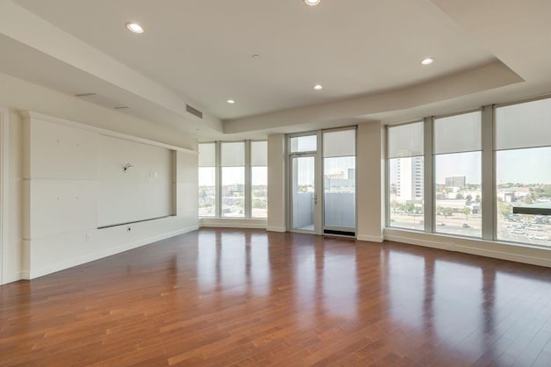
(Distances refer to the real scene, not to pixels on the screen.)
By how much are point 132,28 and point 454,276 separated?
5503 millimetres

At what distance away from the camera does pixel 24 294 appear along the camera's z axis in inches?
126

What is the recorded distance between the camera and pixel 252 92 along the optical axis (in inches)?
205

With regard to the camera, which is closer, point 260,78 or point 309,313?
point 309,313

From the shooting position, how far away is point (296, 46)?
3479 millimetres

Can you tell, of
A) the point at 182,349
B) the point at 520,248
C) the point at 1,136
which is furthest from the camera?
the point at 520,248

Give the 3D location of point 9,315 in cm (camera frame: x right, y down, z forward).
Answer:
(-280, 139, 268)

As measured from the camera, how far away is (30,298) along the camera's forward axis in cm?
308

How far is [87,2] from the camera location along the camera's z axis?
2602mm

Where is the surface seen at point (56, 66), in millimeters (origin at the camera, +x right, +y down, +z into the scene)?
(-2787, -1492, 3246)

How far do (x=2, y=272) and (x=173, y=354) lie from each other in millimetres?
3266

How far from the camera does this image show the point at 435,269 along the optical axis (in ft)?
13.6

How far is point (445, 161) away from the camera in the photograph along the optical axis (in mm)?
5583

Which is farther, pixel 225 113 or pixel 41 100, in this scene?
pixel 225 113

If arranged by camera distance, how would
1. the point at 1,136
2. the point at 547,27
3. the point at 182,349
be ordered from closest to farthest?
the point at 182,349 → the point at 547,27 → the point at 1,136

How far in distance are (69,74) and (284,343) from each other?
4.25 m

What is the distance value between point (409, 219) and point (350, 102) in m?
3.11

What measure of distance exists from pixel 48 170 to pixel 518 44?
643cm

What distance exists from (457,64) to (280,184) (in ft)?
15.9

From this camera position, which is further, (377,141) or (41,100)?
(377,141)

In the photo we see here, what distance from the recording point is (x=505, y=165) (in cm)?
481

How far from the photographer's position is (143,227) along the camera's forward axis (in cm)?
584

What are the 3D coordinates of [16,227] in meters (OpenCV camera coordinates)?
(-3.71, 0.63, 3.65)
